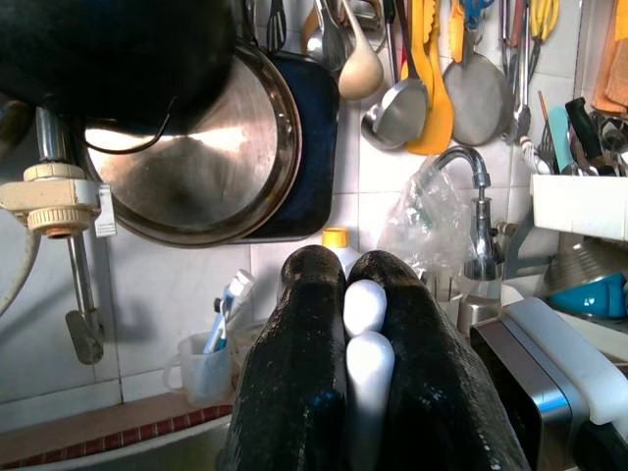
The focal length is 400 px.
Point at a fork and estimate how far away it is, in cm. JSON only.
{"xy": [276, 28], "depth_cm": 50.3}
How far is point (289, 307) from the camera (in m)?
0.07
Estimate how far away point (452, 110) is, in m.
0.69
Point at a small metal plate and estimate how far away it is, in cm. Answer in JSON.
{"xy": [201, 188], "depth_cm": 47.2}
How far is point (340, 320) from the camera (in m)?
0.07
